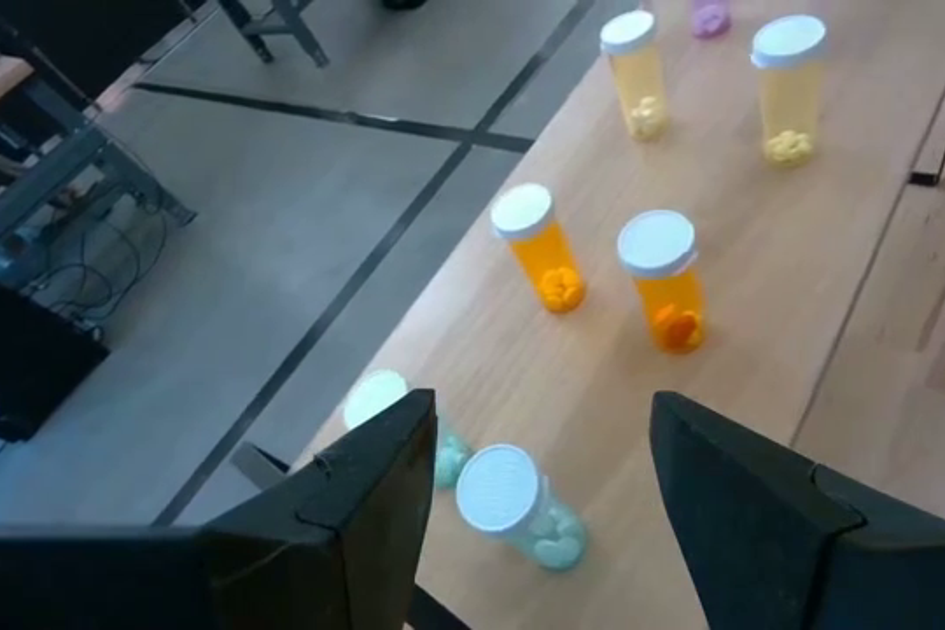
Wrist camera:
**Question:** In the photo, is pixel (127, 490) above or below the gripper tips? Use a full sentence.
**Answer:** Pixel (127, 490) appears below the gripper tips in the photo.

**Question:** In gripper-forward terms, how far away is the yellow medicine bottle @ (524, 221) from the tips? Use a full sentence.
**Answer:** Projected onto the approach axis, the distance from the fingertips to the yellow medicine bottle @ (524, 221) comes to 12.9 centimetres.

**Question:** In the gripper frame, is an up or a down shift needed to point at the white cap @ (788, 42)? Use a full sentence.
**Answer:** In gripper coordinates, pointing straight at the white cap @ (788, 42) requires the gripper to move up.

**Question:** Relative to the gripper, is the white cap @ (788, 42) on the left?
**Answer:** no

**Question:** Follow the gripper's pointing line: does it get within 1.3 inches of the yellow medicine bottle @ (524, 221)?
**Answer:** yes

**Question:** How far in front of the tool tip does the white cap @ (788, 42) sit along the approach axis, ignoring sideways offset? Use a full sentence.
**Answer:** Along the gripper's pointing direction, the white cap @ (788, 42) lies ahead of the fingertips by 15.1 centimetres.

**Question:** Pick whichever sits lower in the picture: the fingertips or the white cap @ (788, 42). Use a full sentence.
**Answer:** In the picture, the fingertips appear lower than the white cap @ (788, 42).

